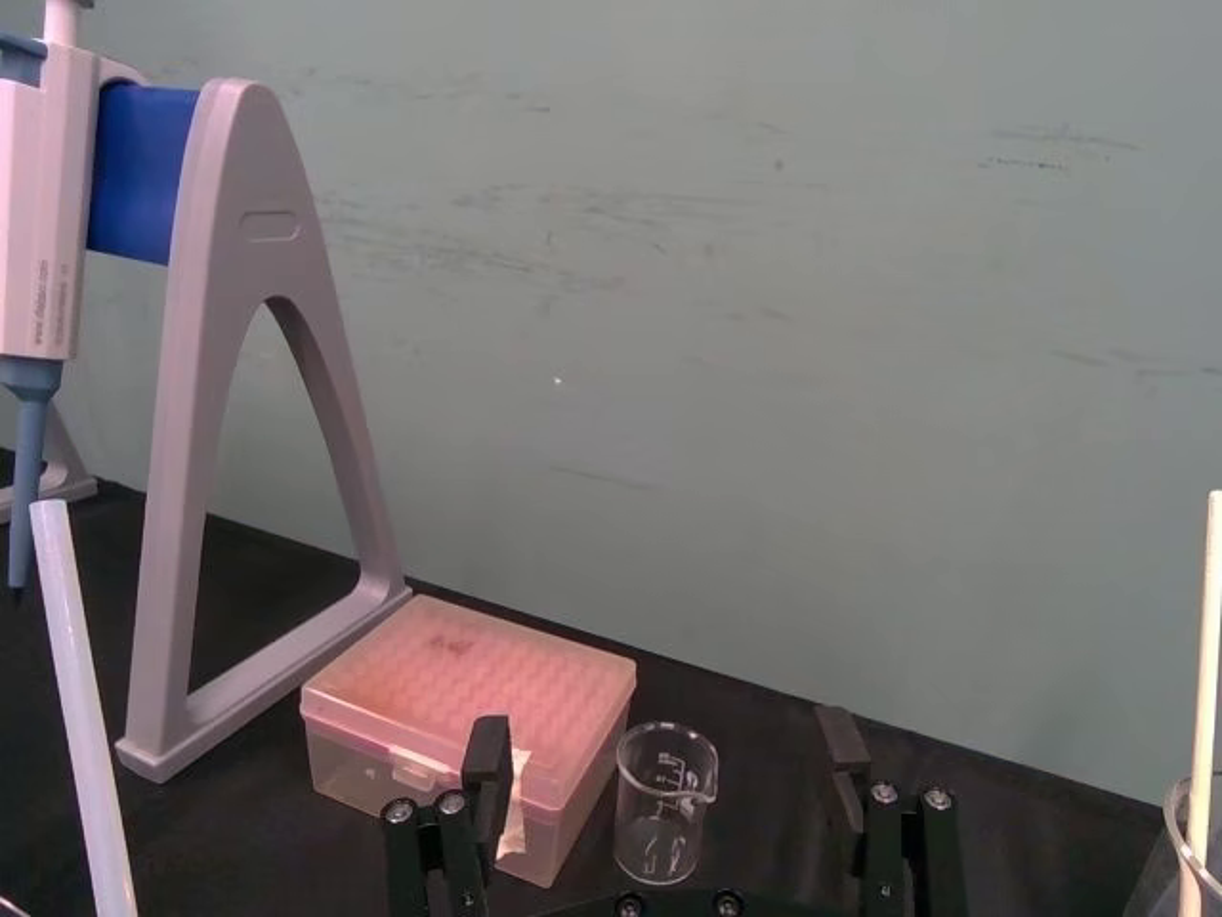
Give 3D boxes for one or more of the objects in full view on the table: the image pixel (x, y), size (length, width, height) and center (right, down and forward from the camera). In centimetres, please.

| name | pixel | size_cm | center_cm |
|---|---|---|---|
| pink pipette tip box | [394, 715] | [11.5, 7.8, 5.2] | [-5.6, 11.6, 31.5] |
| small glass beaker | [667, 770] | [3.7, 3.1, 4.6] | [1.9, 13.6, 29.1] |

